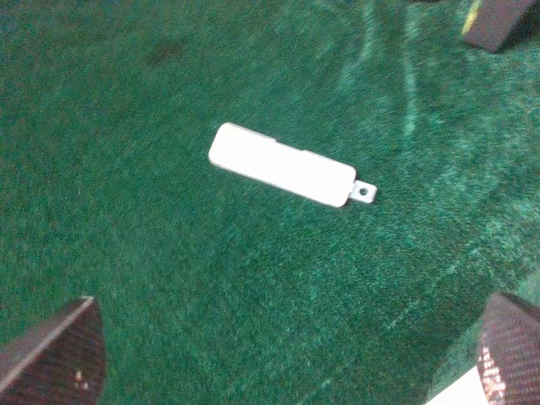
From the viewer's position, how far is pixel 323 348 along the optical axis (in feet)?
1.382

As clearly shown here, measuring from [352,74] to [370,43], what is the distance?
0.037 metres

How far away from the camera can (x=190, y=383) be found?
0.416m

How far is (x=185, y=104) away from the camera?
47.4 centimetres

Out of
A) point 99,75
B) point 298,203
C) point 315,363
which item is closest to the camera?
point 315,363

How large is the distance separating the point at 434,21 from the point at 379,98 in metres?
0.096

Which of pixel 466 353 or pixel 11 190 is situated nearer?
pixel 466 353

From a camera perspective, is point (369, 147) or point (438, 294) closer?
point (438, 294)

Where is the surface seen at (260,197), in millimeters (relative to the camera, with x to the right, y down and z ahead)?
(-13, -7, 452)

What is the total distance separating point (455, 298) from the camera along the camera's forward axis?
1.410 ft

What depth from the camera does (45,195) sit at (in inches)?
17.90

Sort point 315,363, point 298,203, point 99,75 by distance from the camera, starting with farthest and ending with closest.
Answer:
point 99,75
point 298,203
point 315,363

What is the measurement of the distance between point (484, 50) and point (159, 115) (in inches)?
12.13

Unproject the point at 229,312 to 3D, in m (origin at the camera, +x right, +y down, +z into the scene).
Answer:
(-0.038, 0.089, 0.429)

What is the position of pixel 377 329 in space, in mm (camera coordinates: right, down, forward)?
(85, 102, 424)

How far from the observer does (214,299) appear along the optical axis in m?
0.432

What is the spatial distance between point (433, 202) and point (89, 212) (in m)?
0.300

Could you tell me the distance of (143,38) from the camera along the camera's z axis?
0.490 metres

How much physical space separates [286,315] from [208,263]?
7.9cm

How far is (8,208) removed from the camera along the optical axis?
45.2 cm

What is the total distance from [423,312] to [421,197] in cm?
9.9

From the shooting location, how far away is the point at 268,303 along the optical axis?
430 mm

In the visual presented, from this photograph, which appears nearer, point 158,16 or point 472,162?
point 472,162
